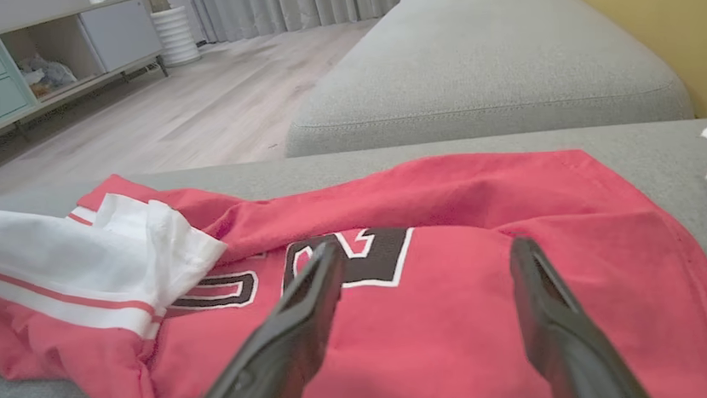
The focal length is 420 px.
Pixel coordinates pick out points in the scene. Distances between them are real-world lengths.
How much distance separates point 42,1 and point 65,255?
120.19 inches

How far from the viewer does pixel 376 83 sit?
615mm

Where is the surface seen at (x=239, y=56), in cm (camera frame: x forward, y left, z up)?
(312.6, 77.4, 98.6)

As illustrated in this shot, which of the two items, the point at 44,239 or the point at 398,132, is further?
the point at 398,132

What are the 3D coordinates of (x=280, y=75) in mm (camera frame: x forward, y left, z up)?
(2388, 381, 663)

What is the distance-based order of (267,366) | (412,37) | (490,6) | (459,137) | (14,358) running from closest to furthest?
(267,366), (14,358), (459,137), (412,37), (490,6)

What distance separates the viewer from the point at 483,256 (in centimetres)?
14.7

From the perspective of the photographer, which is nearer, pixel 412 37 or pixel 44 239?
pixel 44 239

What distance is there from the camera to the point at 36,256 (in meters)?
0.243

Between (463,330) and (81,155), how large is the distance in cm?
209.8

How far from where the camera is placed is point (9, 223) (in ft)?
0.803

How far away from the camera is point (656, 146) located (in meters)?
0.271

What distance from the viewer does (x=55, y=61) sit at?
2.555 meters

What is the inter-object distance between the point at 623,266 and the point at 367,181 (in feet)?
0.513

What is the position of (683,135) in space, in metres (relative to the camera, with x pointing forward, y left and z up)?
(0.285, -0.250, 0.050)

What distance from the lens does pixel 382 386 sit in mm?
121

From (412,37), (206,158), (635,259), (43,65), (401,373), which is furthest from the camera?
(43,65)

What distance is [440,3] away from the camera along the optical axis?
1.050 m

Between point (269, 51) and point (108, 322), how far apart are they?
10.028ft

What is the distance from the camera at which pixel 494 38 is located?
0.656 meters

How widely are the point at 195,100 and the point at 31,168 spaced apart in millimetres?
738

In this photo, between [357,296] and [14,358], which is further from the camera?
[14,358]

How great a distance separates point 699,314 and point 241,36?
409.0cm
